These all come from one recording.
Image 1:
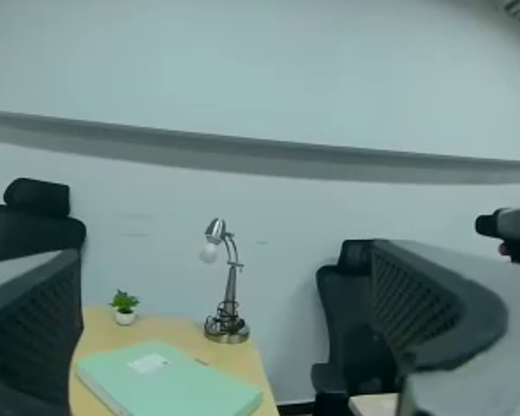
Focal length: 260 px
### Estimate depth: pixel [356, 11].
1.33 meters or so.

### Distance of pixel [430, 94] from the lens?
The camera is 1.42 meters from pixel [430, 94].

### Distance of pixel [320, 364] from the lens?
1.34 meters from the camera.

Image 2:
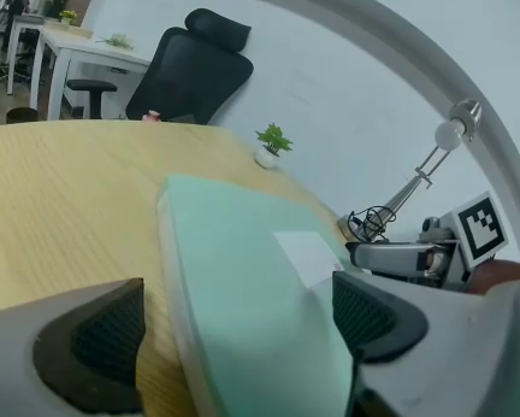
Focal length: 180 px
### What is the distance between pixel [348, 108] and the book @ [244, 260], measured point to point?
Roughly 0.86 meters.

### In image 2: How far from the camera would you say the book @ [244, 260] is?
That's 0.12 meters.

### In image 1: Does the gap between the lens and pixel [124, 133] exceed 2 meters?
no

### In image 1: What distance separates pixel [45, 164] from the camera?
Close to 1.15 meters.

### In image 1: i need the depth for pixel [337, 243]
Pixel [337, 243] sits about 1.46 meters away.

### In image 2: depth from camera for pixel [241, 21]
About 0.66 meters from the camera.

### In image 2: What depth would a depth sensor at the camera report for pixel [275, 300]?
The depth is 0.11 meters.

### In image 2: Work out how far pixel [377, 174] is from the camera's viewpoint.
Around 0.79 meters.

